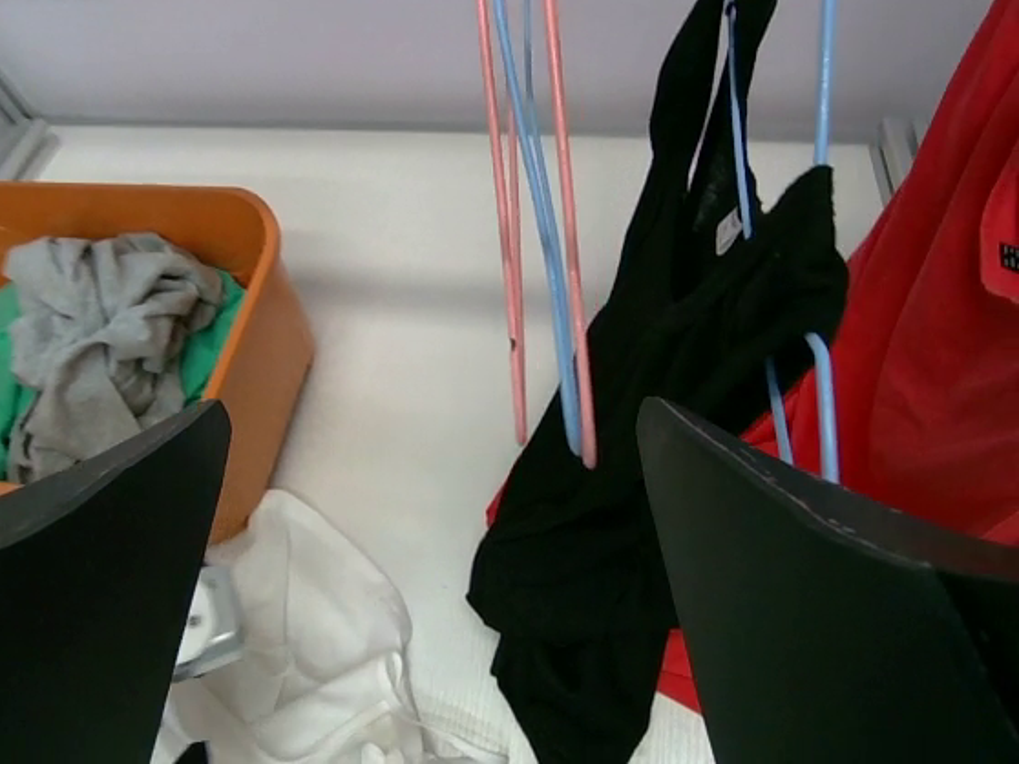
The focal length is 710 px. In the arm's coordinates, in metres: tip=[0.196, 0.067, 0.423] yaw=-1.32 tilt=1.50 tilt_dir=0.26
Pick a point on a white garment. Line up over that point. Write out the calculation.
White garment: at (315, 691)
Spot straight below the gripper: (535, 698)
Offset right in the image ≈ -0.159 m
Offset up in the image ≈ 0.012 m
Image right, in the arm's axes = (cos(yaw), sin(yaw)) = (cos(-1.32), sin(-1.32)) = (0.248, -0.969)
Image up, in the arm's axes = (-sin(yaw), cos(yaw)) = (0.969, 0.248)
Move = offset right × image right + offset up × image up = -0.159 × (0.248, -0.969) + 0.012 × (0.969, 0.248) = (-0.028, 0.157) m
New position = tip + move = (0.196, 0.067) + (-0.028, 0.157) = (0.168, 0.224) m
Length of the move = √((-0.028)² + 0.157²) = 0.159 m
Lined up already (within 0.02 m)? 0.159 ≥ 0.02, so no
